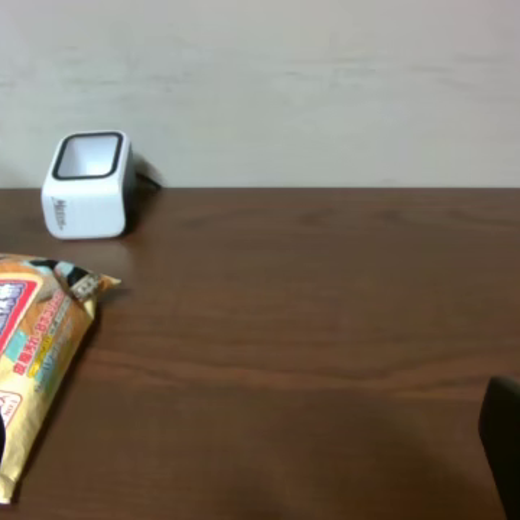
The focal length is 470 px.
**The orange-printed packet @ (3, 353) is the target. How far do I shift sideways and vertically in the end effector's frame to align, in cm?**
14.9 cm to the left and 11.0 cm down

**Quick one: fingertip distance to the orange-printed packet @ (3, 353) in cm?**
25.6 cm

